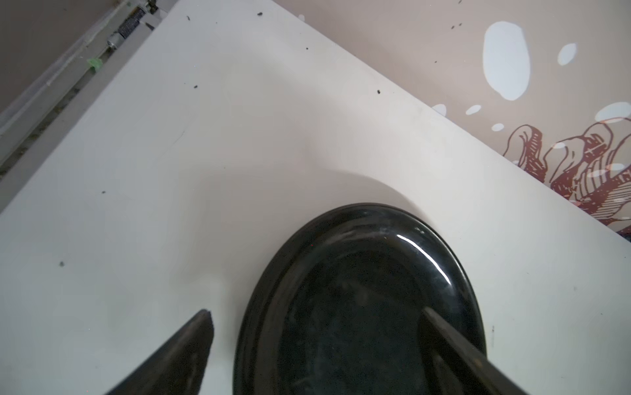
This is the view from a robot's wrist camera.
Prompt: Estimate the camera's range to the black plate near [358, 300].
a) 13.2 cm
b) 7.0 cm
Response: a) 13.2 cm

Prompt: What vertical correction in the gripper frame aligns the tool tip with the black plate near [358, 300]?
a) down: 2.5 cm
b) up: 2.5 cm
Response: a) down: 2.5 cm

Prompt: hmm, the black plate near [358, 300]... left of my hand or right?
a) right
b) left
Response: a) right

